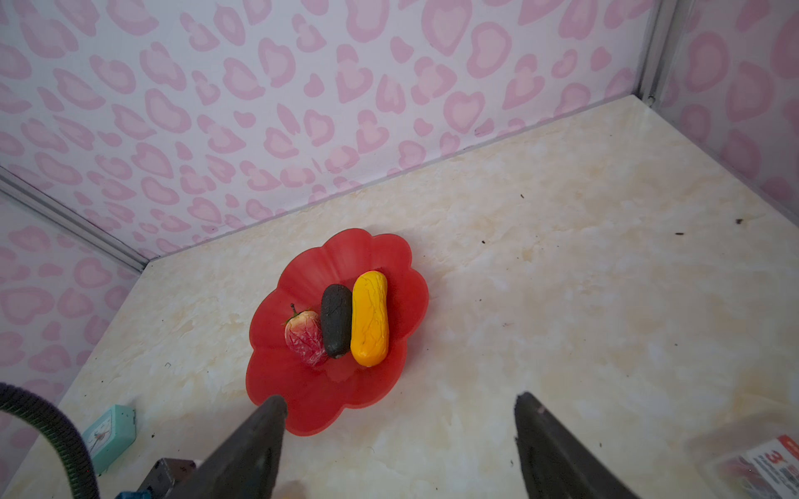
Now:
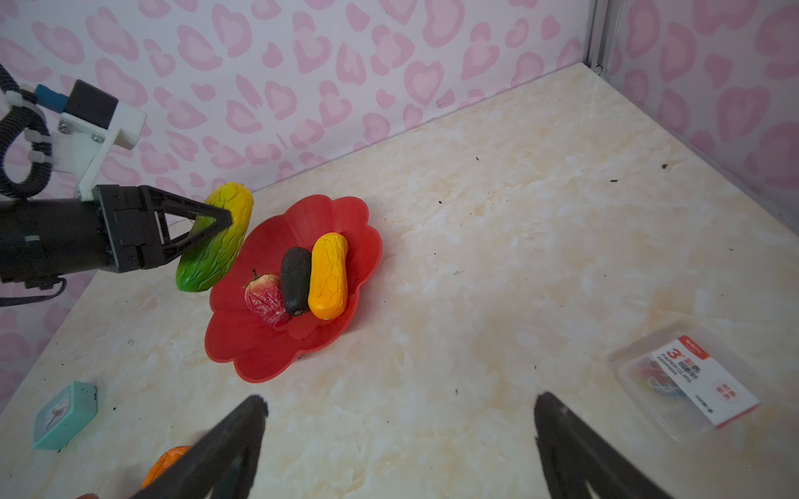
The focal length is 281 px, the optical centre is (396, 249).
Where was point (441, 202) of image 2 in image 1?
[484, 242]
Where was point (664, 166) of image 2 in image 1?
[739, 221]
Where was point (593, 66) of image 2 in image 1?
[645, 98]
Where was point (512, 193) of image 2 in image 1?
[563, 238]
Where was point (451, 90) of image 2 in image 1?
[491, 119]
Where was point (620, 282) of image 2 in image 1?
[695, 354]
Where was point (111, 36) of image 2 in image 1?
[162, 68]
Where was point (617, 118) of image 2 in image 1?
[678, 161]
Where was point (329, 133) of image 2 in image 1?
[364, 159]
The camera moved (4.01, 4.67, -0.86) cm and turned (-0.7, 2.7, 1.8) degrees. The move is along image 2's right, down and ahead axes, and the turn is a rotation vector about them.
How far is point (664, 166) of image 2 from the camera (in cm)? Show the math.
Same point in image 1: (739, 221)
Lens distortion: small
Without the rotation = (739, 221) rotated by (0.7, -2.7, -1.8) degrees = (707, 209)
Parallax in x = 707 - 664 = 43 px
Pixels from centre = 707 - 396 = 311 px
Depth = (focal length * move right - pixels from centre * move ahead) / parallax = (281 * 4.01 - 311 * (-0.86)) / 43 = (1126.81 - (-267.46)) / 43 = 1394.27 / 43 = 32.4 cm
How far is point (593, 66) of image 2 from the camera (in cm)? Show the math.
Same point in image 1: (645, 98)
Lens distortion: small, but non-square pixels can throw off triangulation
Depth by eye ~ 50.0 cm
